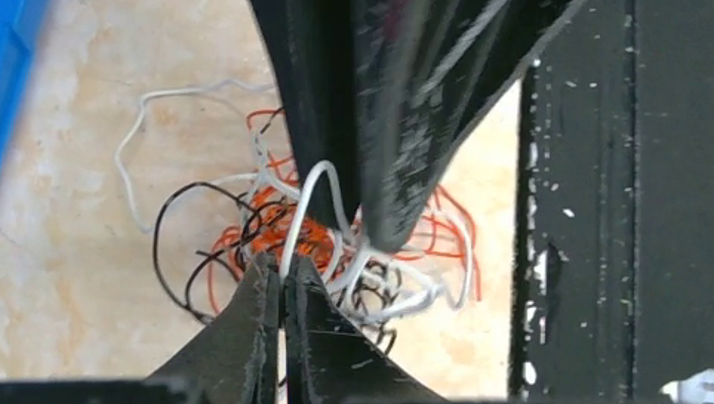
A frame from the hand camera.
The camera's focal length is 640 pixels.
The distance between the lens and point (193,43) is 0.365 meters.
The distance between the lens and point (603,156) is 0.395 meters.
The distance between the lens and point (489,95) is 0.143 meters.
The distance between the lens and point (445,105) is 0.129 meters.
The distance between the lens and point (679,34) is 0.411 meters.
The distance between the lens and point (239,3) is 0.372 meters.
